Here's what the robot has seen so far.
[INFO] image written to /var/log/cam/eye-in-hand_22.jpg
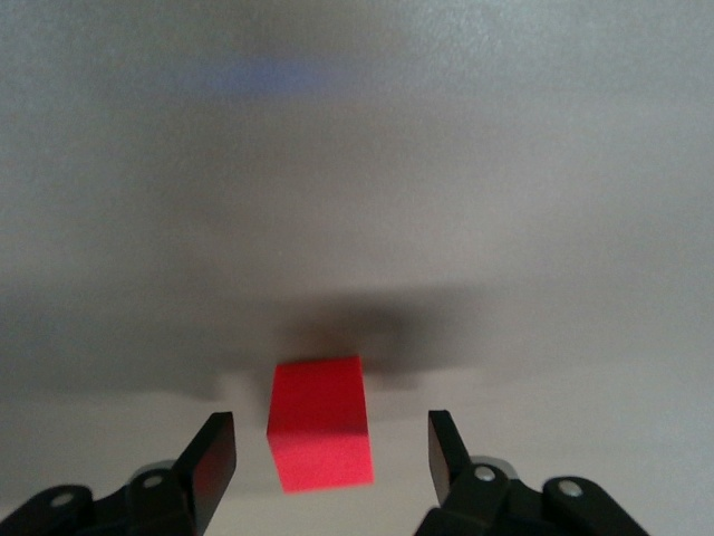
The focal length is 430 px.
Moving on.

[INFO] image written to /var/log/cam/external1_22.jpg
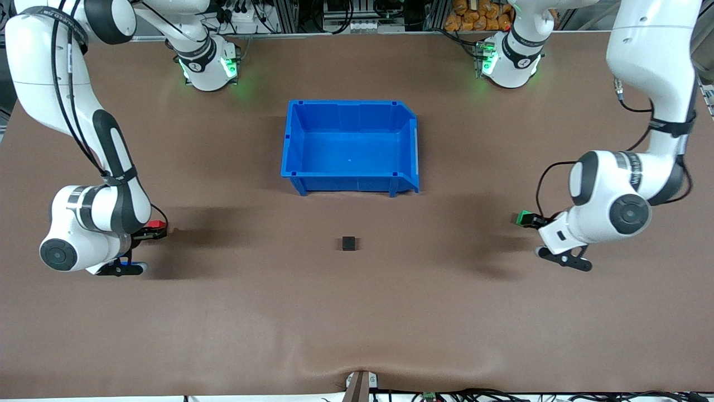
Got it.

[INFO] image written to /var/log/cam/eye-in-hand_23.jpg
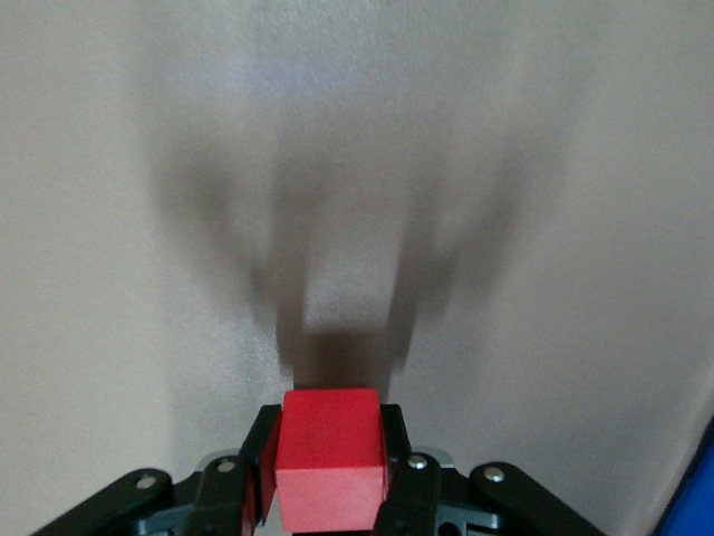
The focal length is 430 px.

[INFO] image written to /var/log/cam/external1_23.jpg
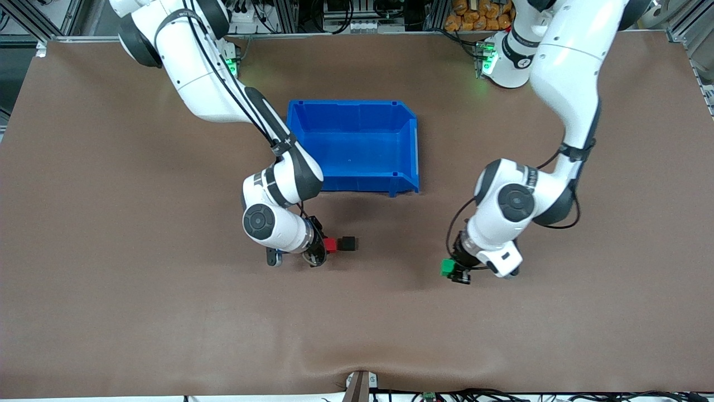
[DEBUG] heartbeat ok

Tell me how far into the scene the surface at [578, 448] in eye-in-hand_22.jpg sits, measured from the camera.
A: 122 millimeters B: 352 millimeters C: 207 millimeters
C
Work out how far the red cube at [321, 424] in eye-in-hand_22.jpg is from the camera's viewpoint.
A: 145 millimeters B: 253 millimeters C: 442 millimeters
A
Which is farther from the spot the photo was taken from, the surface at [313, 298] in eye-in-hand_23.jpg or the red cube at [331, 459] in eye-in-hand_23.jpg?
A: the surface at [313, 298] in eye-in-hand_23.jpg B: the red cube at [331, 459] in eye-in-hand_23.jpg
A
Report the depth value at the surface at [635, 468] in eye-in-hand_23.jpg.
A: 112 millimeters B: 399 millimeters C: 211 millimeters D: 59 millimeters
C
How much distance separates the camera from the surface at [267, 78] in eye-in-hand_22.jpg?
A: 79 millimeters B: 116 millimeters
B
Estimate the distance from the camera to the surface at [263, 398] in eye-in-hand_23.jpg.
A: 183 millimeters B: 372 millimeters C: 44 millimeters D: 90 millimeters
A
